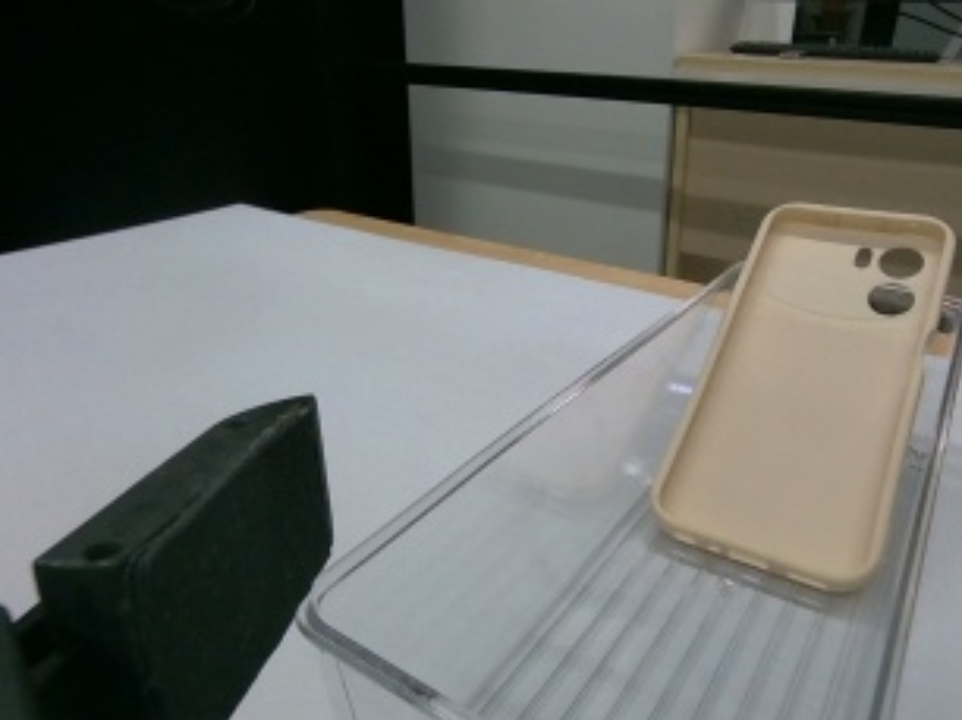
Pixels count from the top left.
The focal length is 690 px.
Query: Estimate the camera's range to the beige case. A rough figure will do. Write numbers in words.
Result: twenty-four centimetres
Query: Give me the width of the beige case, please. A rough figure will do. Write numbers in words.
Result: eight centimetres
